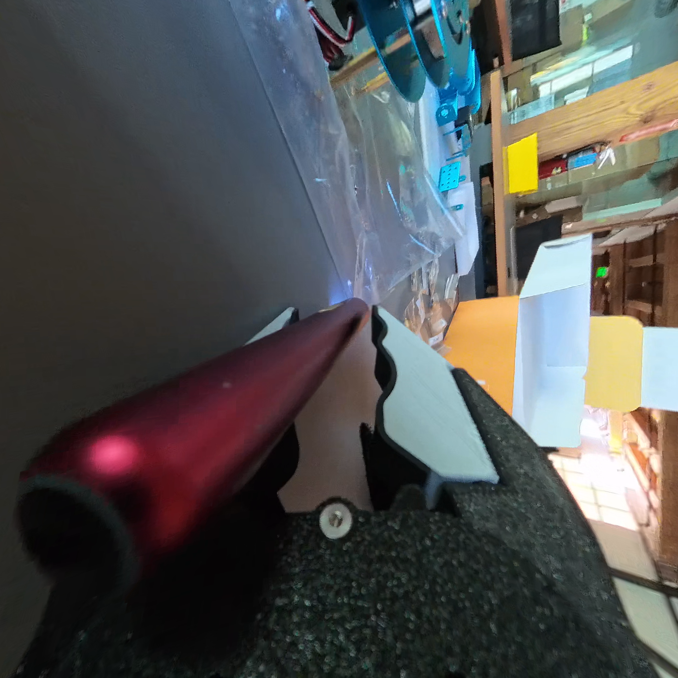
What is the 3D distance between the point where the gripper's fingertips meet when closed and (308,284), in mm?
28

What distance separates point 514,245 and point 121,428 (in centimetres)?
175.4

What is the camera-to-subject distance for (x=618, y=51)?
9.222 ft

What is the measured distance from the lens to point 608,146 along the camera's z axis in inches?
74.09

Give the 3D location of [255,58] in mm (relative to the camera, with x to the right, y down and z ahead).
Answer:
(-40, -134, 136)

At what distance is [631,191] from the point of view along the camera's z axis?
3.87 m

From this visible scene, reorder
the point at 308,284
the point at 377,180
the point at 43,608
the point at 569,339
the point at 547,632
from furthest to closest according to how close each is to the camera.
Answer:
the point at 569,339 → the point at 377,180 → the point at 308,284 → the point at 43,608 → the point at 547,632

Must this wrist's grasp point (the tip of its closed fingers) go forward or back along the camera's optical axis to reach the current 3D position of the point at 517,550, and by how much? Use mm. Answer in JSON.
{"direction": "back", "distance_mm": 101}

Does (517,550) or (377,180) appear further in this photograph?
(377,180)

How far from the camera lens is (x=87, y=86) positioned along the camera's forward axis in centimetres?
8.6

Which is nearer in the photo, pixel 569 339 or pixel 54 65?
pixel 54 65

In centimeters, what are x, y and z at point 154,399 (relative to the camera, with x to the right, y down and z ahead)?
(-4.0, 1.3, 6.2)

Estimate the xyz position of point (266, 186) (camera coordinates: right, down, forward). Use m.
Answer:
(-0.036, -0.076, 0.142)

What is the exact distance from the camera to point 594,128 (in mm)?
1832

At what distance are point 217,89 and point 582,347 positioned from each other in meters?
0.87

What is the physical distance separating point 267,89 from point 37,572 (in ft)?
0.66

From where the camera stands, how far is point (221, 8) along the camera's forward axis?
0.12 m

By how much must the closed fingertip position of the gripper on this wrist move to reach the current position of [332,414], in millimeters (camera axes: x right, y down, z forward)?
(-3, 64, 32)

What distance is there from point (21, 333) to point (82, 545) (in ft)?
0.21

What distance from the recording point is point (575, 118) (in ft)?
6.15

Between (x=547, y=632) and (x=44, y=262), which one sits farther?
(x=44, y=262)

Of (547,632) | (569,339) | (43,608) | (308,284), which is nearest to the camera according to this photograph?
(547,632)

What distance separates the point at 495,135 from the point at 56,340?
138.0 centimetres

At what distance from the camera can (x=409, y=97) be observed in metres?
0.17

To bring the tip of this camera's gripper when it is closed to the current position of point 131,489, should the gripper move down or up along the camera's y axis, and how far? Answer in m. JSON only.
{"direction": "down", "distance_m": 0.038}

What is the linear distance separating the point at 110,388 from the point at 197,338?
3.2 cm

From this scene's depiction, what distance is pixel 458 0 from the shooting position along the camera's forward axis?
145 millimetres
